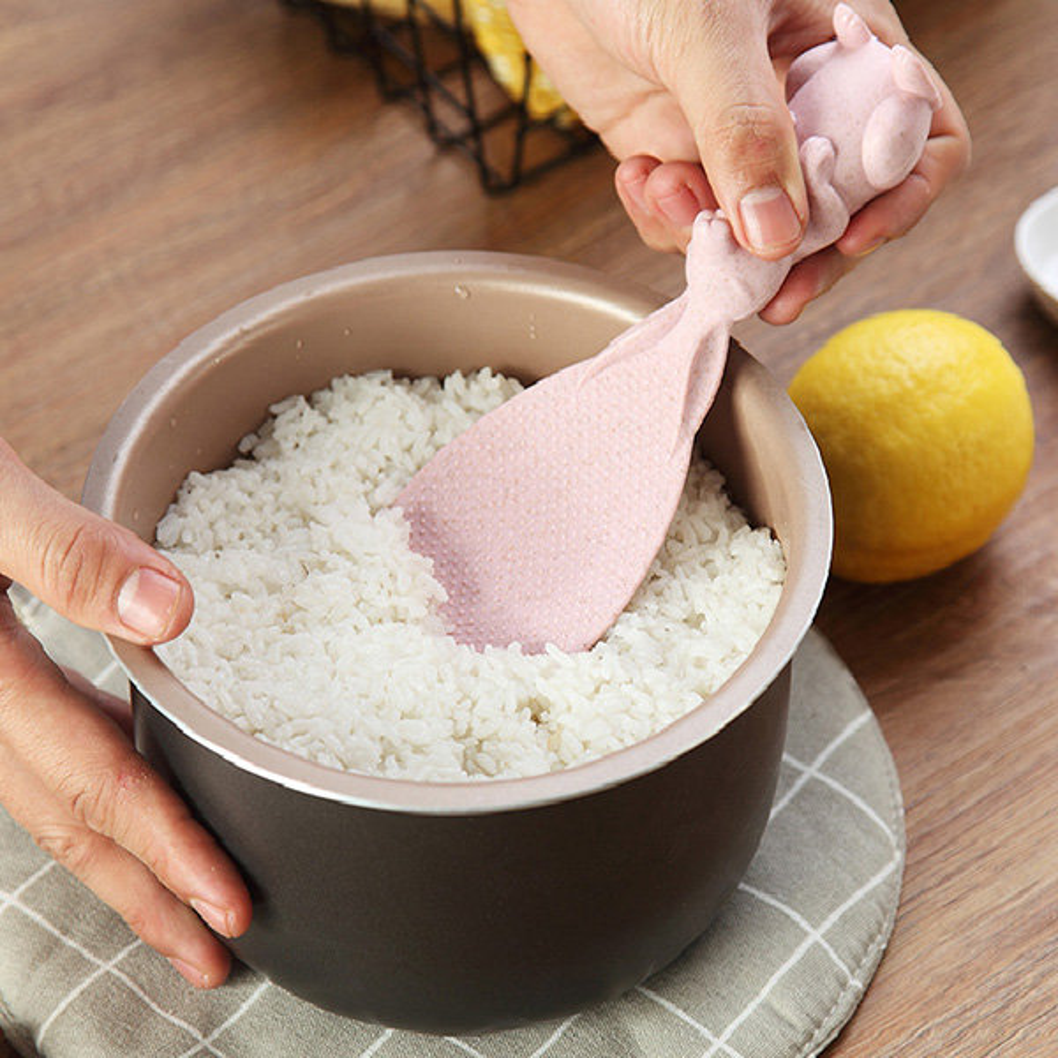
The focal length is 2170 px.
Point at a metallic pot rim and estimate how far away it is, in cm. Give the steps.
Position in the image: (464, 790)
Edge pixels: (89, 473), (803, 632)
Apparent size = sqrt((803 - 89)^2 + (632 - 473)^2) = 731 px
Actual size ≈ 16.3 cm
Depth = focal length * actual size / apparent size = 2170 * 16.3 / 731 = 48.4 cm
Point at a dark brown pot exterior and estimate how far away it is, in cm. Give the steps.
Position in the image: (498, 841)
Edge pixels: (376, 260), (535, 1016)
Apparent size = sqrt((535 - 376)^2 + (1016 - 260)^2) = 773 px
Actual size ≈ 17.8 cm
Depth = focal length * actual size / apparent size = 2170 * 17.8 / 773 = 50.0 cm
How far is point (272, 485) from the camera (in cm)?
57.9
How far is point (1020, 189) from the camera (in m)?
0.743
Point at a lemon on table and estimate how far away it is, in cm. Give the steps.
Position in the image: (914, 439)
Edge pixels: (910, 577), (917, 309)
Apparent size = sqrt((917 - 910)^2 + (577 - 309)^2) = 268 px
Actual size ≈ 7.4 cm
Depth = focal length * actual size / apparent size = 2170 * 7.4 / 268 = 59.9 cm
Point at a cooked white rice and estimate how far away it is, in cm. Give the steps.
Position in the image: (374, 603)
Edge pixels: (163, 545), (745, 656)
Apparent size = sqrt((745 - 163)^2 + (656 - 545)^2) = 592 px
Actual size ≈ 14.8 cm
Depth = focal length * actual size / apparent size = 2170 * 14.8 / 592 = 54.2 cm
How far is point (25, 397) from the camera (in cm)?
68.8
